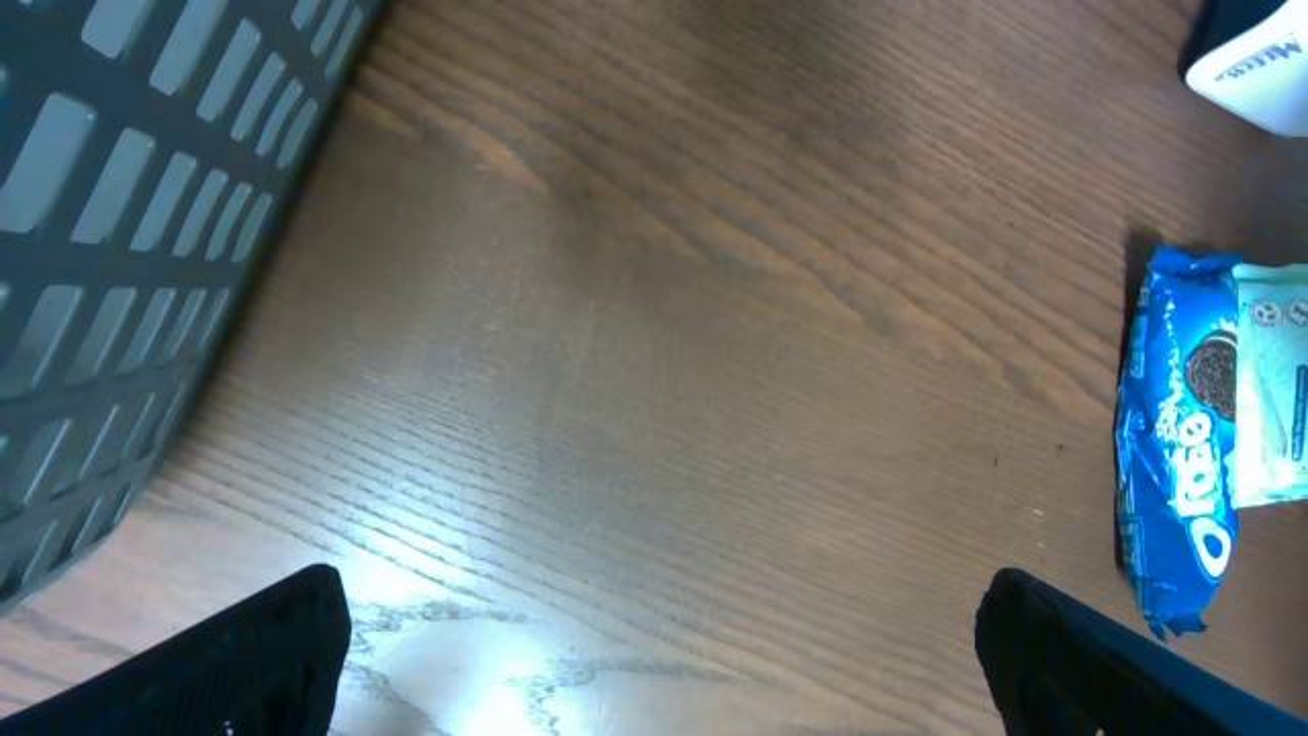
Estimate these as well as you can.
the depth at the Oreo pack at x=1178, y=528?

34.1 centimeters

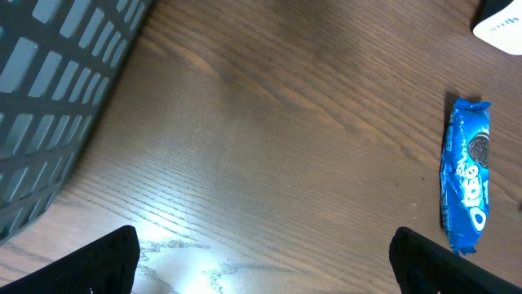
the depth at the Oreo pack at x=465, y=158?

33.2 centimeters

